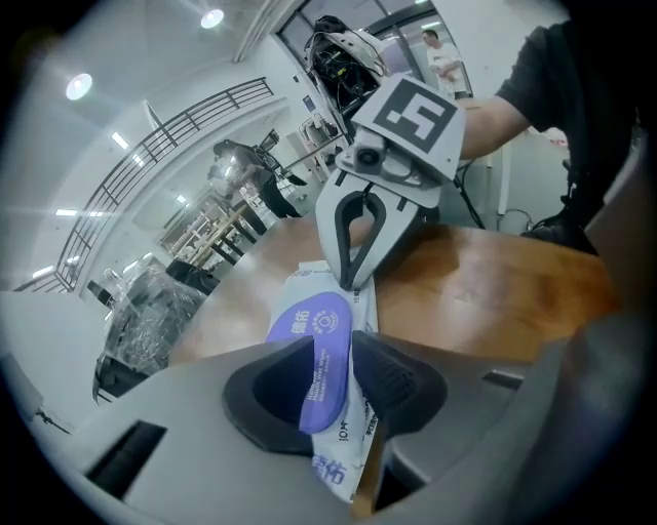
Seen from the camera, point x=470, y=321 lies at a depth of 3.6 inches.
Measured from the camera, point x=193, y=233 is 133.4 inches away.
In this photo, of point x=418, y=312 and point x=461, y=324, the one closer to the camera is point x=461, y=324.
